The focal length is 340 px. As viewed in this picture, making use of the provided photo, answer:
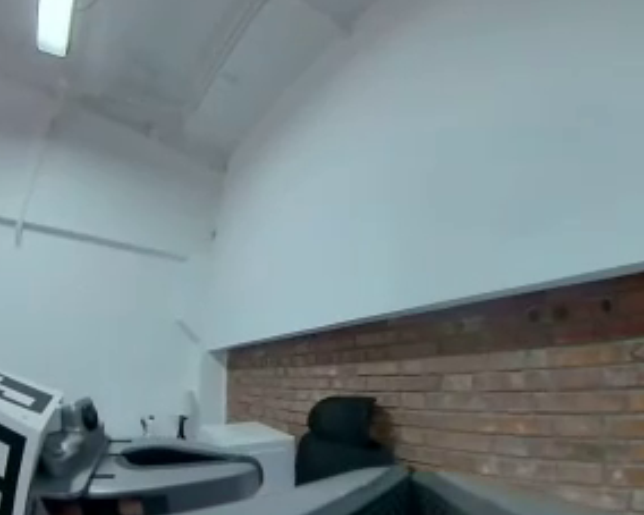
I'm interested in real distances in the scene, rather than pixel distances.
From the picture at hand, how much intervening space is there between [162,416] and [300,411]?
1.174 meters

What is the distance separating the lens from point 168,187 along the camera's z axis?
2.614m

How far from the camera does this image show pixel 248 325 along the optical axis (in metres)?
1.825

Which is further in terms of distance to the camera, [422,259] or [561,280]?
[422,259]

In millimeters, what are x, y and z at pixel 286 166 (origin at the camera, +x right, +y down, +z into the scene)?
(-193, -477, 1872)

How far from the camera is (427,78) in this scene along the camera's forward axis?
1.114 meters

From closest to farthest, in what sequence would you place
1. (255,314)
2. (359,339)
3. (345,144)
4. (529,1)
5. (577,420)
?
(577,420) < (529,1) < (359,339) < (345,144) < (255,314)

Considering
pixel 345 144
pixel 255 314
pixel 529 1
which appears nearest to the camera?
pixel 529 1

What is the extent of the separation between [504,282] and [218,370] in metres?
2.147

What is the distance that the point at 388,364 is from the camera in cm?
113.7

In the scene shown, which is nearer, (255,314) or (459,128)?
(459,128)

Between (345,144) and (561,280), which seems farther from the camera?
(345,144)

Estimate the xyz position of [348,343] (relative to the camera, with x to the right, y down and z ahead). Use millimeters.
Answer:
(95, 339, 1341)

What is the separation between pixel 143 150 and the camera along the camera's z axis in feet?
8.438

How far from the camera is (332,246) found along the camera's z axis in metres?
1.328

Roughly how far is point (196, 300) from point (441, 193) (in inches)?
80.80

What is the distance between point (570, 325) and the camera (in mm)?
657

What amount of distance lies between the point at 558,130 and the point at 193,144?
2697mm

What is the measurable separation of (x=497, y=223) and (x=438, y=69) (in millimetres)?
653

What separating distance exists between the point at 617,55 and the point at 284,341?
5.759ft

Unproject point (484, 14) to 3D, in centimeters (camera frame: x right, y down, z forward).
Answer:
(48.2, -84.6, 97.0)

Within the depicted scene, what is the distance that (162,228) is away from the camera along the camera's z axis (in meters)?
2.508

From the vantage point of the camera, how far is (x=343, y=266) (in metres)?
1.241
